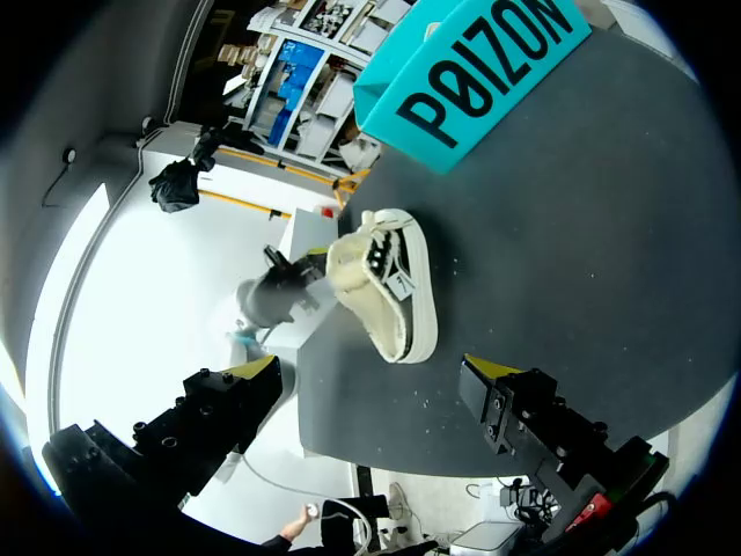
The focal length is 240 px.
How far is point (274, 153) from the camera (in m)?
2.089
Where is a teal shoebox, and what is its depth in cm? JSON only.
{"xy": [464, 78], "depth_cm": 21.4}
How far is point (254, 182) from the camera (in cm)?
203.4
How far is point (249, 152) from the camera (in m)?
1.787
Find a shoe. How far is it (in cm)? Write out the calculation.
Position in the image: (379, 263)
Edge pixels: (336, 294), (430, 281)
Size in pixels = sqrt((430 - 336)^2 + (294 - 281)^2) = 95 px
Physical size ≈ 12.7 cm
Depth = focal length * physical size / size in pixels = 240 * 12.7 / 95 = 32.1 cm
